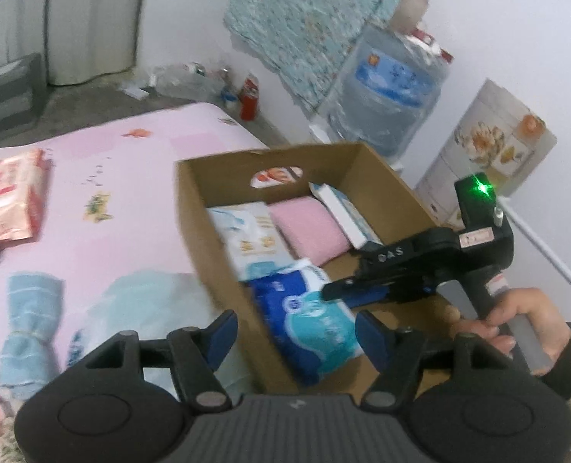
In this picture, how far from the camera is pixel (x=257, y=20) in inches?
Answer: About 51.7 in.
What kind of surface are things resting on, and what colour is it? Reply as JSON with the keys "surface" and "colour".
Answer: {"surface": "table", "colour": "pale pink"}
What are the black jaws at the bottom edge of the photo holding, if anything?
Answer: They are open and don't appear to be holding anything.
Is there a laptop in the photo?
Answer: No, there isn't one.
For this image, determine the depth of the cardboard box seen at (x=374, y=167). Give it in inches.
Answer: About 16.7 in.
